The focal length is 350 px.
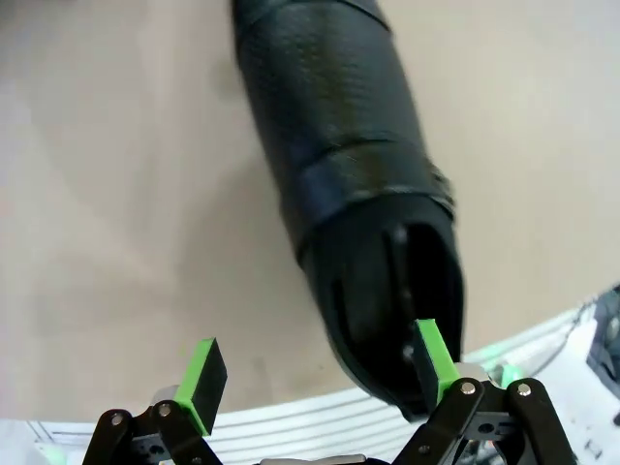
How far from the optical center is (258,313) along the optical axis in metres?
0.23

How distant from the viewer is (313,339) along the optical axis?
0.25 metres

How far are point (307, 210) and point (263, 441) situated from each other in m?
0.46

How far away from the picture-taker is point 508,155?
0.735 feet

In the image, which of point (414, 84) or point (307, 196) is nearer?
point (307, 196)

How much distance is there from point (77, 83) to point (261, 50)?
11.9 cm

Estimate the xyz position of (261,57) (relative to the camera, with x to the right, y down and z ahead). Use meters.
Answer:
(-0.023, -0.080, 0.142)

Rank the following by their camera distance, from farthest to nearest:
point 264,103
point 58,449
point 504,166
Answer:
point 58,449, point 504,166, point 264,103

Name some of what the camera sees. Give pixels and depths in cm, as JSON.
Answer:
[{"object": "shoe", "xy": [334, 145], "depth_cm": 12.8}]

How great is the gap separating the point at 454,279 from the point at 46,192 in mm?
241

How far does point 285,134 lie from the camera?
139 mm

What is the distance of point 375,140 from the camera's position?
5.03 inches

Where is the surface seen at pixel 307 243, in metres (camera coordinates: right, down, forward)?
(-0.002, 0.002, 0.132)

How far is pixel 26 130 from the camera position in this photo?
162 millimetres

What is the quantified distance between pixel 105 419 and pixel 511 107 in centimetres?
28.8

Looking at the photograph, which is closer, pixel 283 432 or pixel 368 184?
pixel 368 184

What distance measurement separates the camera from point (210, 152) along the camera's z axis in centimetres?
19.2

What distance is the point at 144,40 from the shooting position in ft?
0.53
